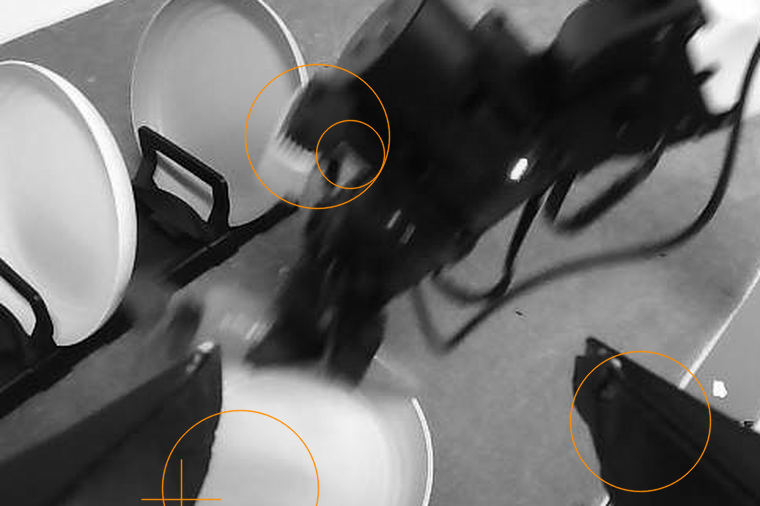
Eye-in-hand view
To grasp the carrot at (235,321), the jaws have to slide left.
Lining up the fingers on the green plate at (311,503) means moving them six centimetres left and twenty-six centimetres down.
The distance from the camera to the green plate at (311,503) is forty-six centimetres.
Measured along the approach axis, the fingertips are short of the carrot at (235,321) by twenty-one centimetres.
